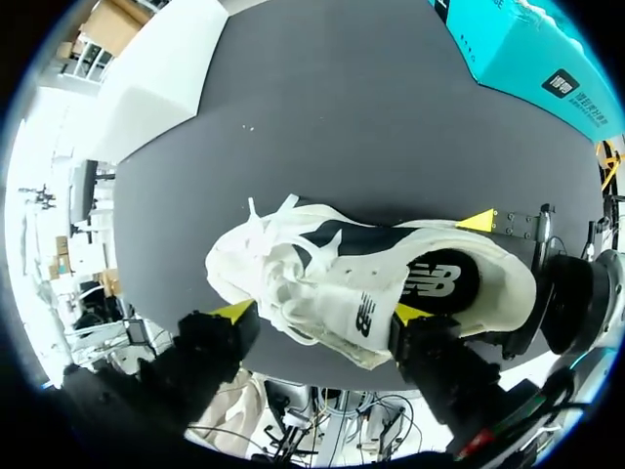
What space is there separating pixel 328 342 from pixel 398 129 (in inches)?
8.00

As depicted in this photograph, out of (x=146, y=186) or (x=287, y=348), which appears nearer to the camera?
(x=287, y=348)

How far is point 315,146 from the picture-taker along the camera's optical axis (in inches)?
8.17

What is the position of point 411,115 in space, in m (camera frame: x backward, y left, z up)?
(-0.179, -0.102, 0.123)

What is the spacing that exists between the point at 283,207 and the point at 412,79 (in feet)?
0.709

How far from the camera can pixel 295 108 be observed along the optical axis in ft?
0.691

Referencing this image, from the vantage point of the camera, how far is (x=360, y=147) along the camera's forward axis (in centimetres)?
19.6

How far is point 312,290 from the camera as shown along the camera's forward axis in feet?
0.408

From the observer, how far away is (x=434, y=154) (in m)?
0.177

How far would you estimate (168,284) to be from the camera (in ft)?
0.946

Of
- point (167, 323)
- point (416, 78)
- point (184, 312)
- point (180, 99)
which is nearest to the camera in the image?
point (416, 78)

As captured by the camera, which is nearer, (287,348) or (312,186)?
(312,186)

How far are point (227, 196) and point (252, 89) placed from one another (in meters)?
0.153

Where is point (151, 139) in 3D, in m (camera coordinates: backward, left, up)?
(-0.278, 0.326, 0.180)

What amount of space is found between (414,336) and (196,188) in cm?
29.8

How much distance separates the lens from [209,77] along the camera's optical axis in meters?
0.244

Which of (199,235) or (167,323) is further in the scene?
(167,323)

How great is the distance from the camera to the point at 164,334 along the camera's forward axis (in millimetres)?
1228

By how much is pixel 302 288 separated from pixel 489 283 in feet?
0.500

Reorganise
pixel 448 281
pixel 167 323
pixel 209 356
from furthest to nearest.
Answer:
pixel 167 323 > pixel 448 281 > pixel 209 356

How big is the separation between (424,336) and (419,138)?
0.192m

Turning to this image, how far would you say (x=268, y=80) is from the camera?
217 mm

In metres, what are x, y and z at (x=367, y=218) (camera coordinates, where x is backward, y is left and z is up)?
(-0.199, -0.050, 0.012)
